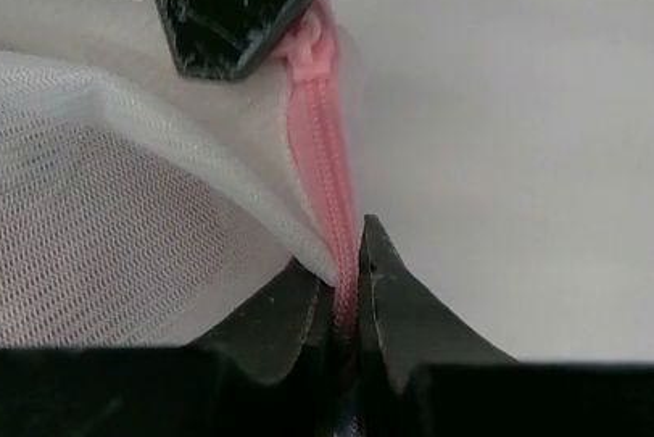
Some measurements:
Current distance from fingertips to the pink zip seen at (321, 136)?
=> 48 millimetres
